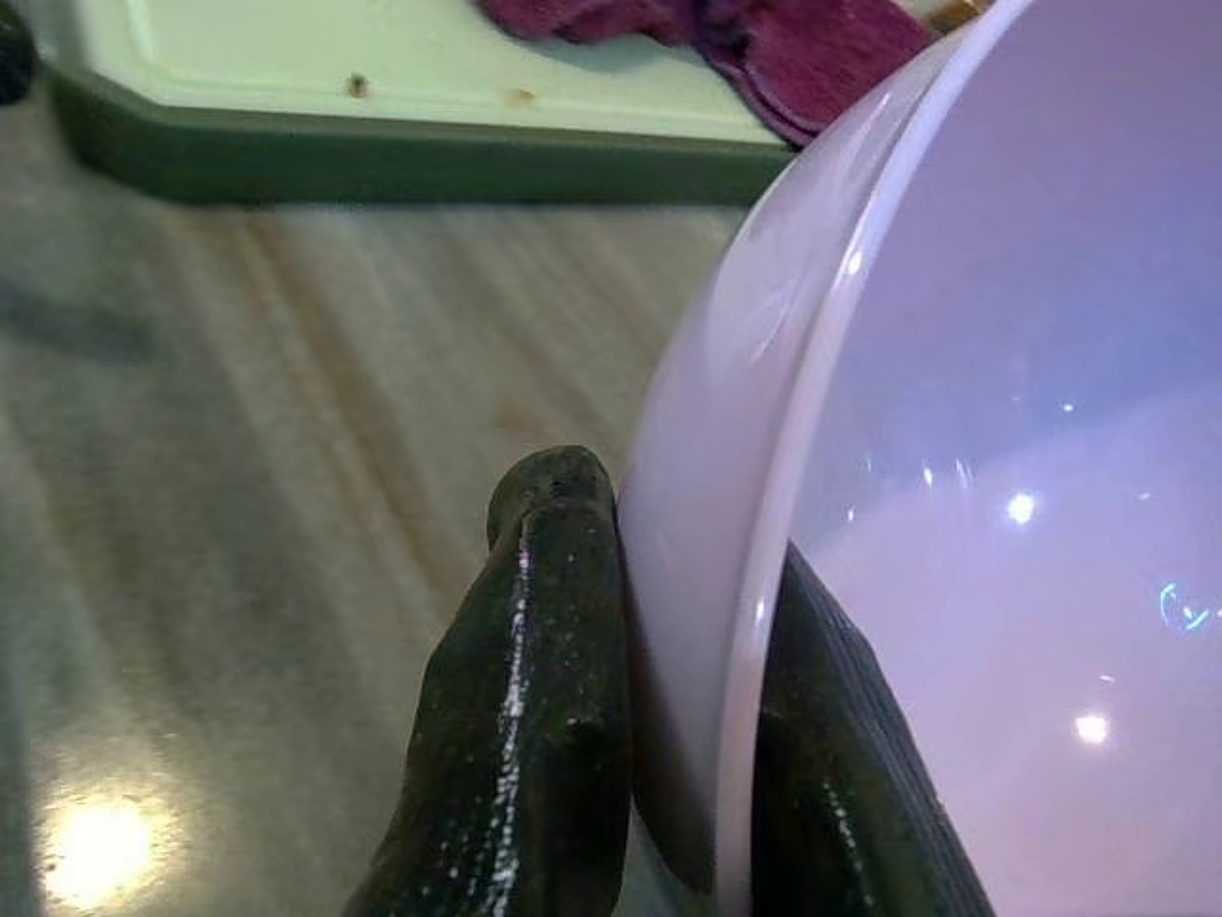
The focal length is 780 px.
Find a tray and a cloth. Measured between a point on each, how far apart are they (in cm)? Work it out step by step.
Tray: at (384, 113), depth ≈ 22.5 cm
Cloth: at (766, 37), depth ≈ 30.0 cm
Gap across the image ≈ 14.0 cm
Depth gap = 30.0 - 22.5 = 7.5 cm
Straight-line distance = √(gap across the image² + depth gap²) = √(14.0² + 7.5²) = 15.9 cm
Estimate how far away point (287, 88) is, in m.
0.220
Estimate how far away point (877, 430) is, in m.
0.130
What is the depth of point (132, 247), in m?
0.203
